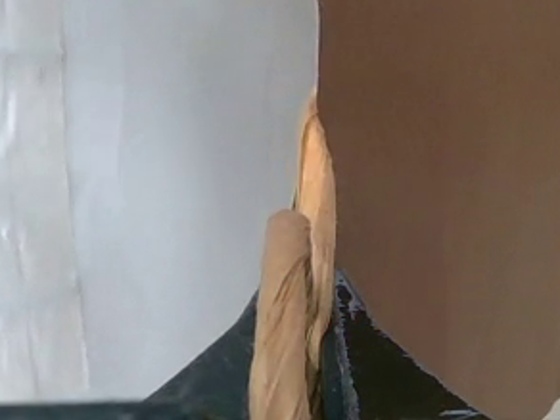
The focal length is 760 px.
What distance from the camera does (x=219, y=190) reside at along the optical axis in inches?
7.98

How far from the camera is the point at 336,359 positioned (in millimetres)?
94

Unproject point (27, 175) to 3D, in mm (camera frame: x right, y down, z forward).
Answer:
(-63, -9, 192)

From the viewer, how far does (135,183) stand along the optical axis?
0.199 m

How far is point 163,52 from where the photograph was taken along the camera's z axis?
7.64 inches

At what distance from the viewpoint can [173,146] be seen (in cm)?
19.9

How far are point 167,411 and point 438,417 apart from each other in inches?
0.49

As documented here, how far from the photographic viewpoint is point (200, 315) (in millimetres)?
204

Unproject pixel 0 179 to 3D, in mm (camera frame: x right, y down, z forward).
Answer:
(-69, -8, 189)

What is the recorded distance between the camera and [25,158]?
0.192 metres

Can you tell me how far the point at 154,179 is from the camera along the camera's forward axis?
0.200 metres

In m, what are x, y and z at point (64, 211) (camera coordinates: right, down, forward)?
(-0.055, 0.000, 0.197)

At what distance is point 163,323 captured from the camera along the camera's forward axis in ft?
0.666
